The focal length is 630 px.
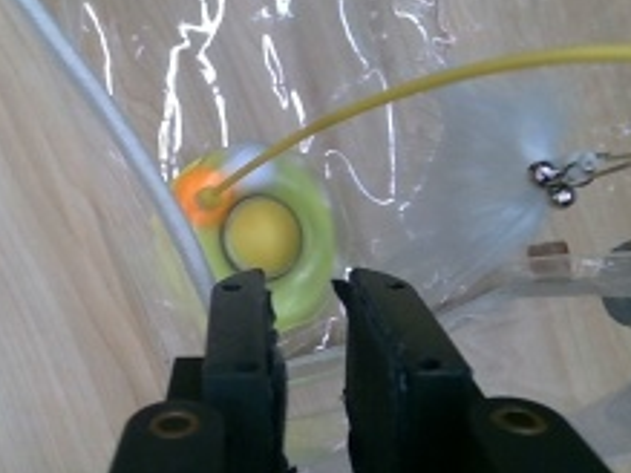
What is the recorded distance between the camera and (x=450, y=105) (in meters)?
0.35

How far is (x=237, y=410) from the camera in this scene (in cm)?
7.7

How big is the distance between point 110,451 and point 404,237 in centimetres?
18.8

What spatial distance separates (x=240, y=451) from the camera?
0.08 metres

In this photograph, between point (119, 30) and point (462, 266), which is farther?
point (462, 266)

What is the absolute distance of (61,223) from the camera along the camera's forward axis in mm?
298

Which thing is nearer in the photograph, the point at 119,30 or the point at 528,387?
the point at 119,30

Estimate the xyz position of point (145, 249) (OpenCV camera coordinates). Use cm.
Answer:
(-8.6, 0.7, 30.7)

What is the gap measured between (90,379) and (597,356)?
280 millimetres

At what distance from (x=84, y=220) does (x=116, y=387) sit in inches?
3.33

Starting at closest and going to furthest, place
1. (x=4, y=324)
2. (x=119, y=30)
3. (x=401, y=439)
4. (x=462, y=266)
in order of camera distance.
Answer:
1. (x=401, y=439)
2. (x=4, y=324)
3. (x=119, y=30)
4. (x=462, y=266)

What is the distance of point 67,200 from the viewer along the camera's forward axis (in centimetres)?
30.0

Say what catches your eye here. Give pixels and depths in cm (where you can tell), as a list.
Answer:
- small metal clip (557, 180): 36.8 cm
- thin yellow cord (511, 67)
- toy (266, 235): 30.8 cm

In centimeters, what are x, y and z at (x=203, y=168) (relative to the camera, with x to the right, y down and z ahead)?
(-5.6, -3.3, 30.9)

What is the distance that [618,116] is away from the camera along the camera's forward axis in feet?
1.25

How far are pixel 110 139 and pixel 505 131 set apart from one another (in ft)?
0.70

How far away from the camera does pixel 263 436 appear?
0.255 feet

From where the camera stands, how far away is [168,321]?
30.8cm
